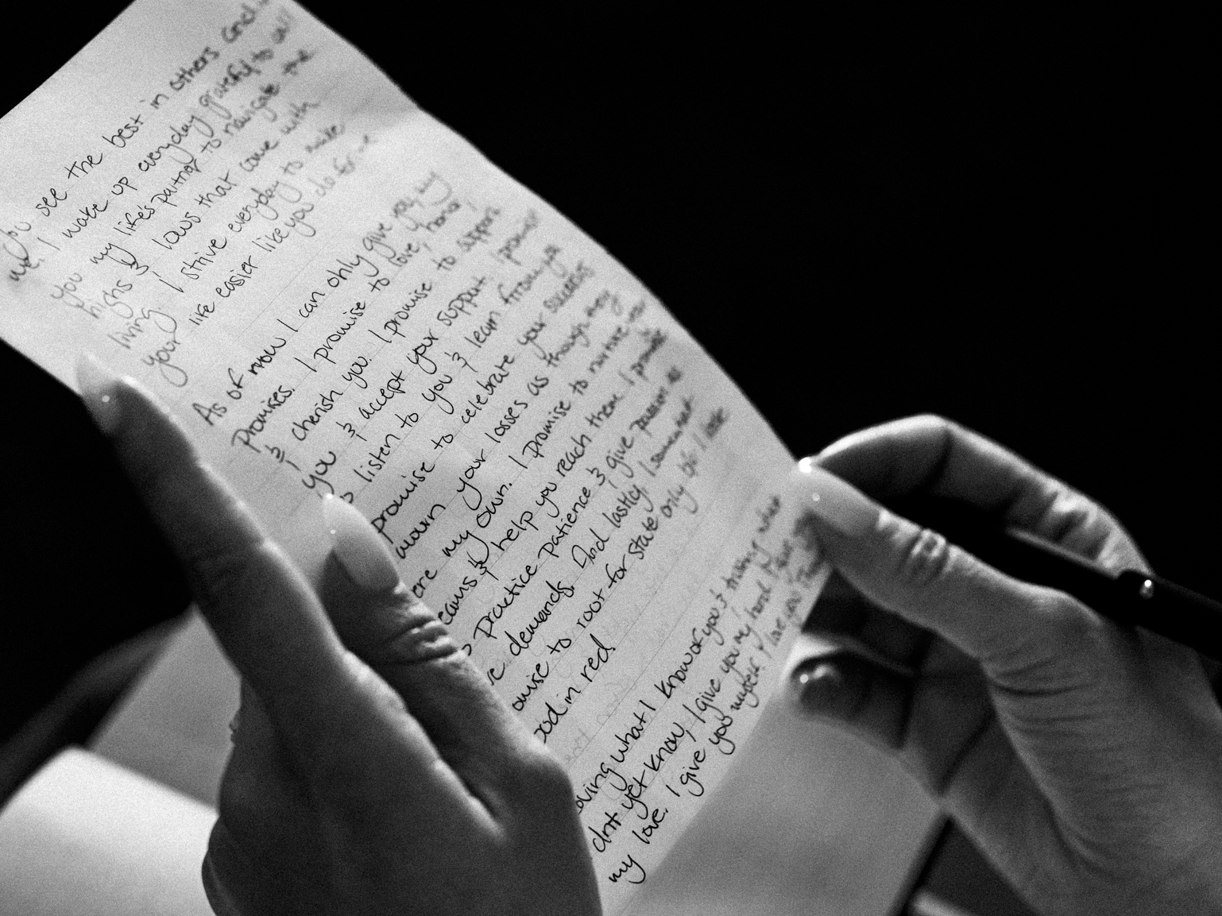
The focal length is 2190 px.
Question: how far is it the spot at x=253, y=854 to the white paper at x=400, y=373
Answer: 104 mm

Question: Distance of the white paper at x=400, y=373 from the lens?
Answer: 429 mm

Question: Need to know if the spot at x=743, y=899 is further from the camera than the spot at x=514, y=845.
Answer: Yes

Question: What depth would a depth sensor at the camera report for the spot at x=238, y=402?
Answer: 405 mm

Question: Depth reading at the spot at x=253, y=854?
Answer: 374 mm

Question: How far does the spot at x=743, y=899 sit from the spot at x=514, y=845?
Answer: 149 mm

